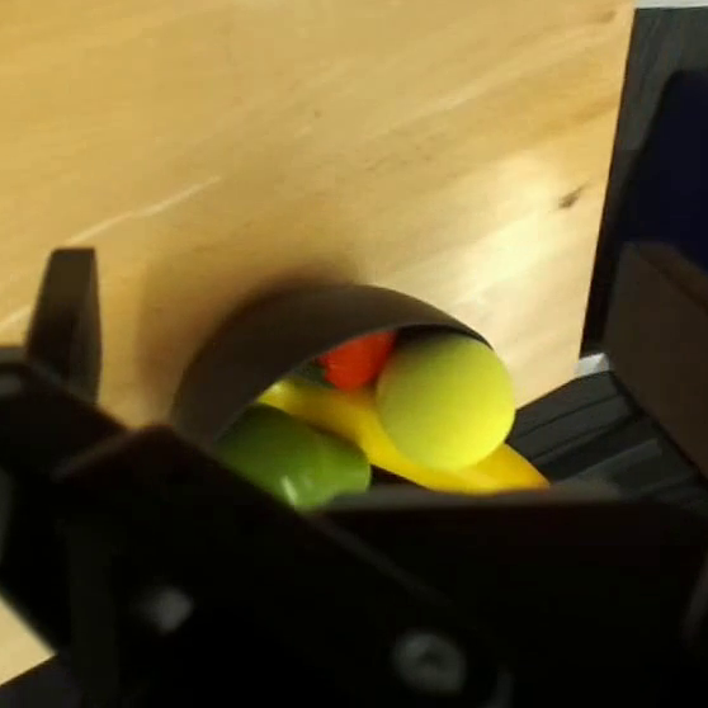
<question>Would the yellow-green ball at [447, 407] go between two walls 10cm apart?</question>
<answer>Yes.</answer>
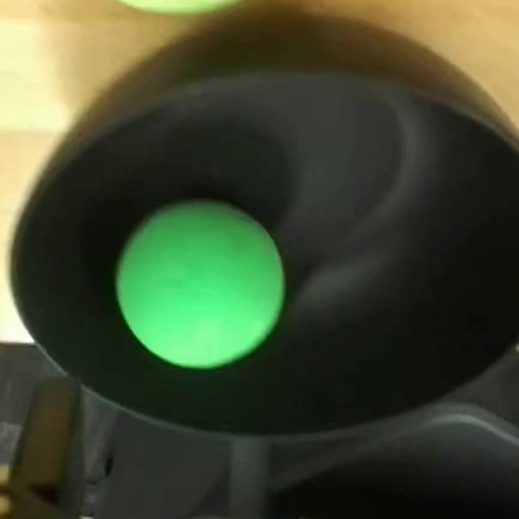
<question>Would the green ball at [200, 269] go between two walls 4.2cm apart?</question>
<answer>No.</answer>
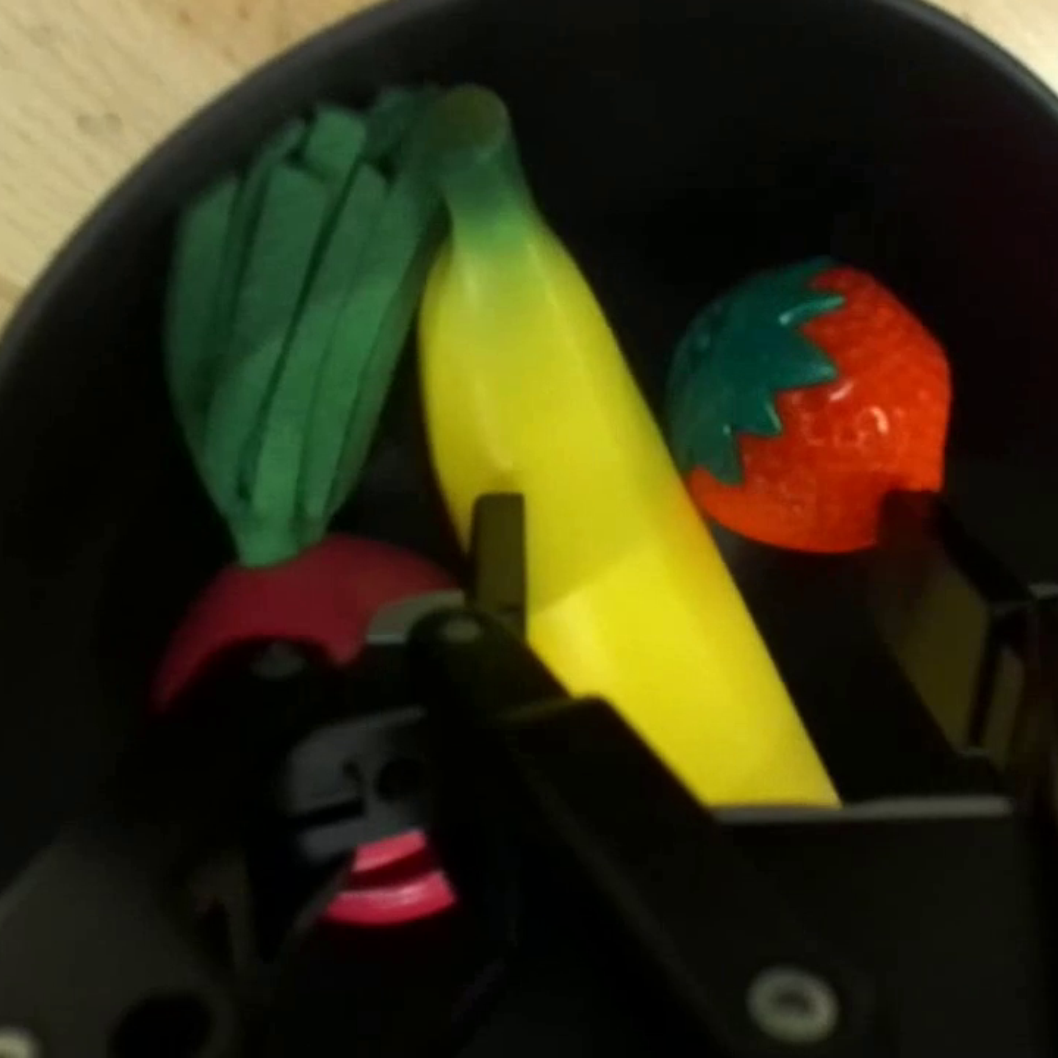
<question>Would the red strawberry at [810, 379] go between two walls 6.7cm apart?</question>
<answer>Yes.</answer>
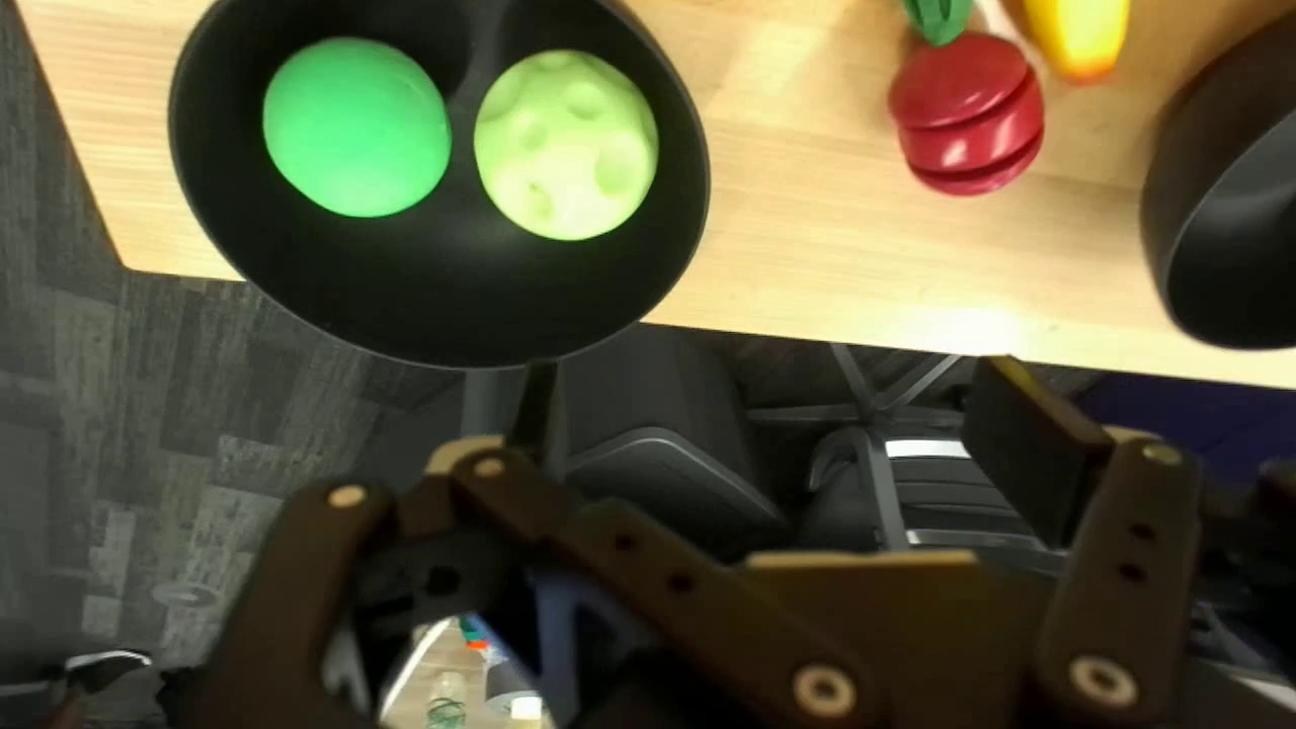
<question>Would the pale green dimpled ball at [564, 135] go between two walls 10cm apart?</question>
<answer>Yes.</answer>
